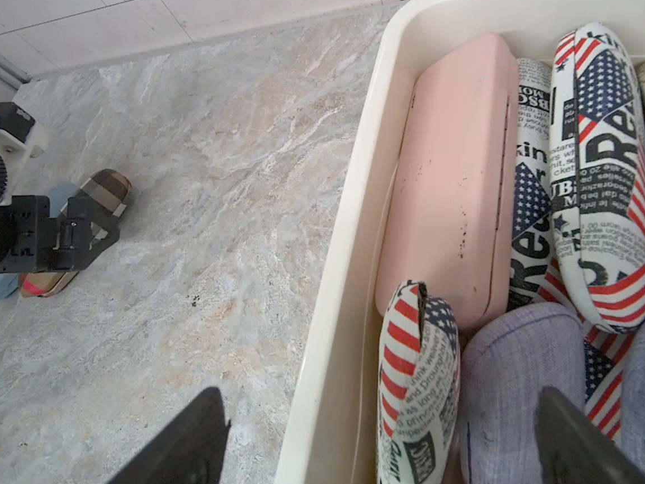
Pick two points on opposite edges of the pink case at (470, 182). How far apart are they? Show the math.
Physical size: about 7.2 cm
Endpoints: (396, 170), (514, 190)
Size in pixels = sqrt((514 - 396)^2 + (190 - 170)^2) = 120 px
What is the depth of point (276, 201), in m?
0.439
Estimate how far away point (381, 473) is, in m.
0.135
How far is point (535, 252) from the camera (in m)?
0.193
